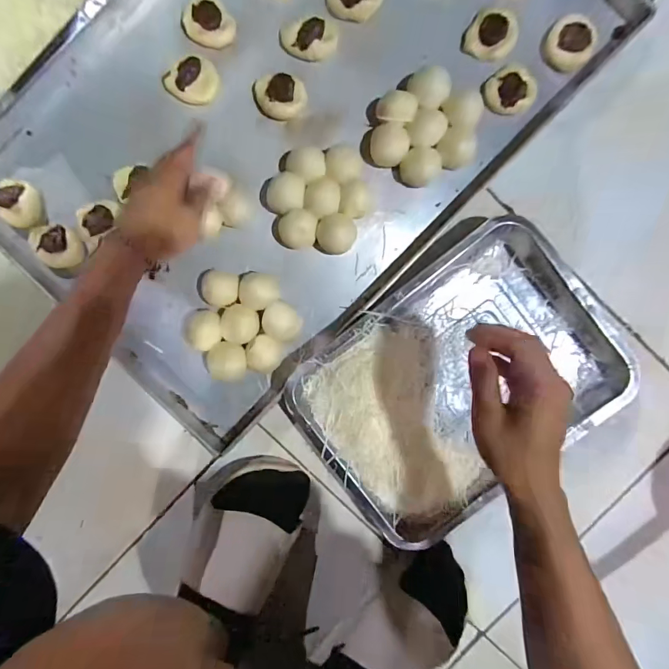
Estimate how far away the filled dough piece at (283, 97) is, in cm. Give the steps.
Opposite edges: (253, 97), (307, 97)
Actual size ≈ 6.3 cm
Size in pixels = 307 - 253 = 54 px
Focal length ≈ 400 px
Depth = focal length · actual size / size in pixels = 400 · 6.3 / 54 = 46.7 cm
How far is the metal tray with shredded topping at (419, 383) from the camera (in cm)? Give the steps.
Opposite edges: (335, 480), (591, 292)
Actual size ≈ 37.2 cm
Size in pixels = √((591 - 335)² + (480 - 292)²) = 318 px
Depth = focal length · actual size / size in pixels = 400 · 37.2 / 318 = 46.8 cm
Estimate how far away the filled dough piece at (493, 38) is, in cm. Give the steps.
Opposite edges: (462, 35), (518, 35)
Actual size ≈ 6.4 cm
Size in pixels = 518 - 462 = 56 px
Depth = focal length · actual size / size in pixels = 400 · 6.4 / 56 = 45.7 cm
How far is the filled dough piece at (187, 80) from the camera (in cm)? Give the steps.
Opposite edges: (161, 81), (220, 81)
Actual size ≈ 6.8 cm
Size in pixels = 220 - 161 = 59 px
Depth = focal length · actual size / size in pixels = 400 · 6.8 / 59 = 46.1 cm
